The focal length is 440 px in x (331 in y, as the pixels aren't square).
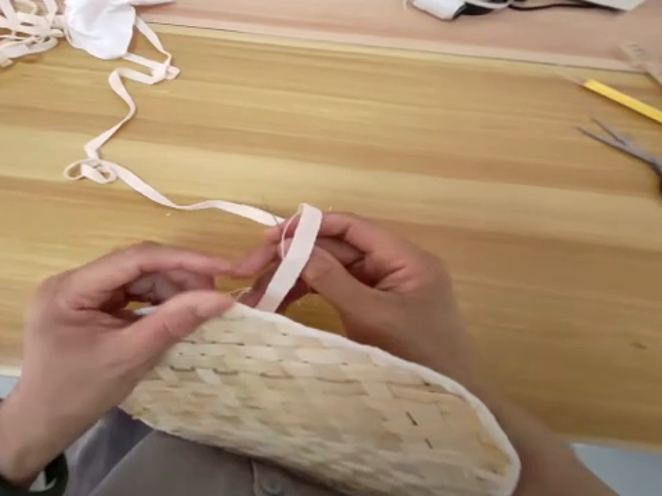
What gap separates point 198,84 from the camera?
0.346 m

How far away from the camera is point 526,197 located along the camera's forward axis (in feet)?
1.320

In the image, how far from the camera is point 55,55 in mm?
313

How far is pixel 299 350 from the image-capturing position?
8.03 inches

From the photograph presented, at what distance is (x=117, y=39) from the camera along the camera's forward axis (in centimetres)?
31.6

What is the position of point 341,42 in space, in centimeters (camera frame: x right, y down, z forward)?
(1.8, -26.7, 40.0)

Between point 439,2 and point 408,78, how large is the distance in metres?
0.129

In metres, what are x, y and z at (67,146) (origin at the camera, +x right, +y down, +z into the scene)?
(-0.200, -0.097, 0.290)

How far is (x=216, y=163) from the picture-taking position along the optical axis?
338 millimetres

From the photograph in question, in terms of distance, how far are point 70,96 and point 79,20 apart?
107 millimetres

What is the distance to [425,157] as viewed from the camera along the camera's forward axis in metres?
0.390

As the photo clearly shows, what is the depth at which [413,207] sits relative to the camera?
0.369 meters

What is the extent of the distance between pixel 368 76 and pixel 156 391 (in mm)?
370

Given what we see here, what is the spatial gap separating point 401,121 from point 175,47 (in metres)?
0.231

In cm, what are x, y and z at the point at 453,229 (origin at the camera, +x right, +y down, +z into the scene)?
(8.9, -2.2, 37.1)

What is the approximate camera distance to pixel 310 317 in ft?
0.859
